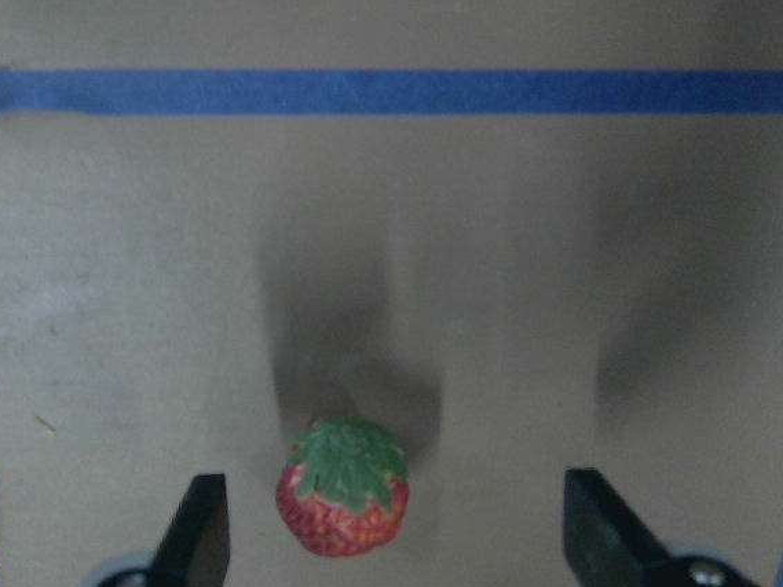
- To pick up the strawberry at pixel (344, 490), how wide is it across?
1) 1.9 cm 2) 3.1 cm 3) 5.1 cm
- 2
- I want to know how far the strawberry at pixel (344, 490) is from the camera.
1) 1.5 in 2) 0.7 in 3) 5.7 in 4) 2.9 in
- 3
